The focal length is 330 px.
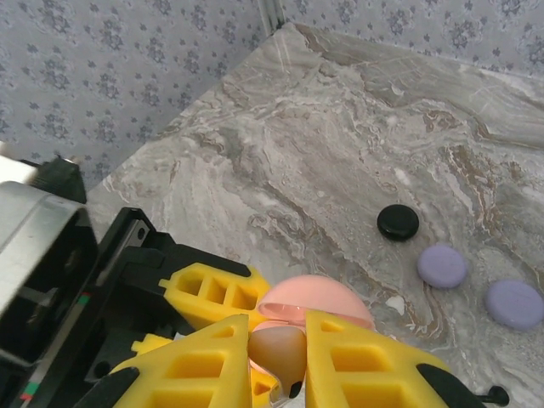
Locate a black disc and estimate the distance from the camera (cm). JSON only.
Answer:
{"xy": [399, 223], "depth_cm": 40.3}

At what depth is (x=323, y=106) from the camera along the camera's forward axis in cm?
57.5

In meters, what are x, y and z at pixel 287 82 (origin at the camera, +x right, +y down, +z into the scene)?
(0.027, -0.231, 0.634)

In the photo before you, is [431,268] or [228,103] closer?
[431,268]

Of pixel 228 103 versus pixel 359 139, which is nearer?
pixel 359 139

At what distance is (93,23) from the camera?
0.54 metres

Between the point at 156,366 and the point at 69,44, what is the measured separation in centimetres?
63.0

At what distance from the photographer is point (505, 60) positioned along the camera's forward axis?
524 millimetres

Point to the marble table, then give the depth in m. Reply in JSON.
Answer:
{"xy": [340, 127], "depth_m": 0.538}

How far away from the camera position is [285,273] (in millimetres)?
424

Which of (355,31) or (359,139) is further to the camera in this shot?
(355,31)

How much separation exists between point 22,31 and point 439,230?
64.5 centimetres

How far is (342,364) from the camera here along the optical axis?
72 millimetres

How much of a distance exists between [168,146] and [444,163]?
463mm

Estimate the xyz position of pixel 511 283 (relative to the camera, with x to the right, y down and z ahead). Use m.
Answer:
(0.245, 0.082, 0.338)

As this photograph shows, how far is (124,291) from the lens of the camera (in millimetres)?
146

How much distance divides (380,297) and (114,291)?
31.3cm

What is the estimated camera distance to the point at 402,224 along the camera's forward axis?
401 mm

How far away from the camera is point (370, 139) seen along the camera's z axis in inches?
20.05
